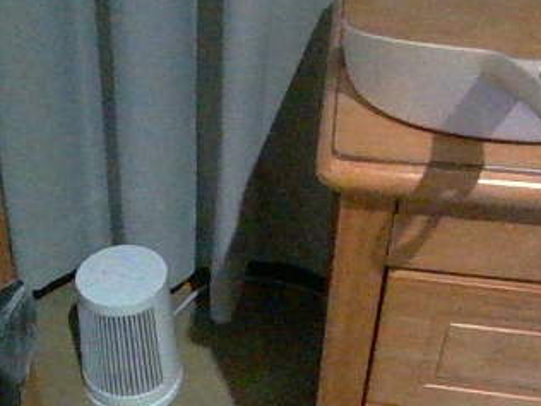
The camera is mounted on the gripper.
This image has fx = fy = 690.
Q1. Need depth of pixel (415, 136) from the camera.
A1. approx. 470 mm

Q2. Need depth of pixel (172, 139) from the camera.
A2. approx. 849 mm

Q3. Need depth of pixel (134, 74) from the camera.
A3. approx. 797 mm

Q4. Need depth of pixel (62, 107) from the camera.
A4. approx. 852 mm

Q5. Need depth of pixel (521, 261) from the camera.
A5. approx. 474 mm

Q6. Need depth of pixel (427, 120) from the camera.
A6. approx. 469 mm

